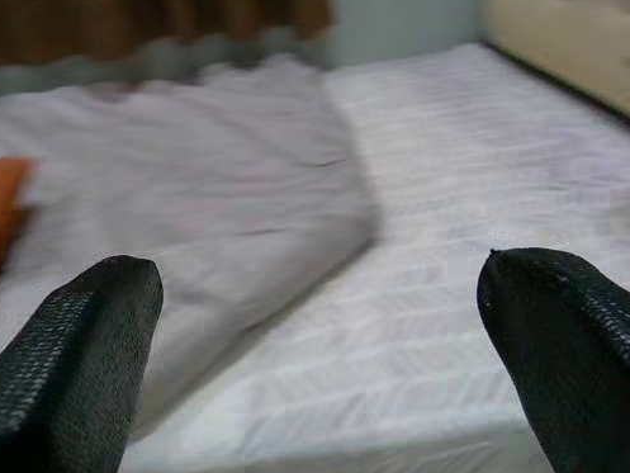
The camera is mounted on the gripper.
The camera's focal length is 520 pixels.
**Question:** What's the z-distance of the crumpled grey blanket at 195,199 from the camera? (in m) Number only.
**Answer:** 0.746

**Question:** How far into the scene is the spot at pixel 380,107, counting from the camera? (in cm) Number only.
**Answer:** 96.1

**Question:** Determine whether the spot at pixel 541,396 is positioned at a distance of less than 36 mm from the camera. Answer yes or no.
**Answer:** No

